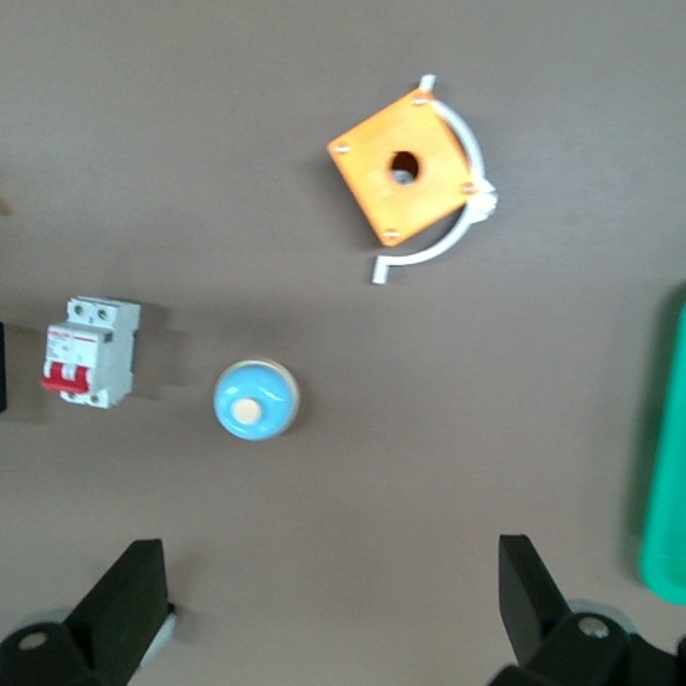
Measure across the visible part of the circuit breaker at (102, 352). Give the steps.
True span ≈ 6.5 cm
Edge pixels: (47, 346), (133, 356)
Span in the image = √((133 - 47)² + (356 - 346)²) = 87 px
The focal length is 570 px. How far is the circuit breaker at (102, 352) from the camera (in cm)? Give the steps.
Distance = focal length · true span / span in the image = 570 · 6.5 / 87 = 42.6 cm
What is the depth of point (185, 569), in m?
0.49
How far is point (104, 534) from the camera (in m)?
0.48
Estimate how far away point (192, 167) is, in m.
0.43
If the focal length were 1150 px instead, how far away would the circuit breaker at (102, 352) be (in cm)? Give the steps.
Distance = focal length · true span / span in the image = 1150 · 6.5 / 87 = 85.9 cm
